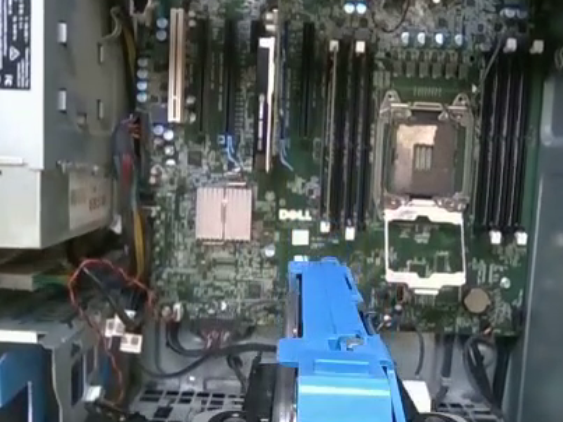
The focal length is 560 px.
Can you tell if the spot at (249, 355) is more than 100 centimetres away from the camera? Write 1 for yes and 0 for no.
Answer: 0
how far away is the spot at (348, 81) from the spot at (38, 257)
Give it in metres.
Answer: 0.271 metres
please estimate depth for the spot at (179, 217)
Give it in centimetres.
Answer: 45.3 centimetres
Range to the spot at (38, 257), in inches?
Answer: 15.9 inches
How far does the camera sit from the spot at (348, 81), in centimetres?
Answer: 43.8 centimetres
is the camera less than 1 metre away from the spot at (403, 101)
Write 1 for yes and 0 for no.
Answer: 1
